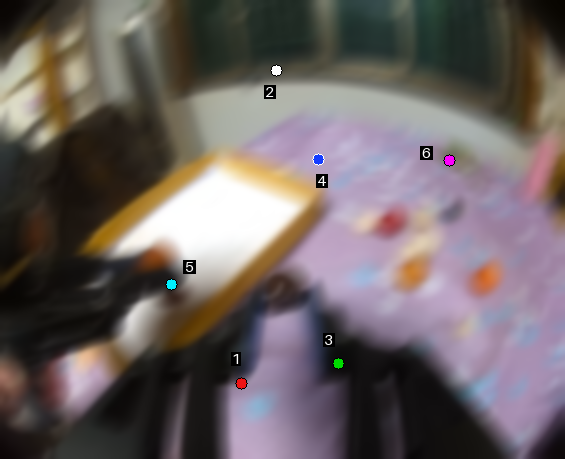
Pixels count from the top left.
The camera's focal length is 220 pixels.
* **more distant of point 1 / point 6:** point 6
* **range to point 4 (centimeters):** 40
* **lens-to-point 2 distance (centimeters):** 109
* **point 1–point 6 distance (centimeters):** 58
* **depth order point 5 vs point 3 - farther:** point 5
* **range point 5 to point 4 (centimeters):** 35
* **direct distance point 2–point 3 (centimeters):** 150
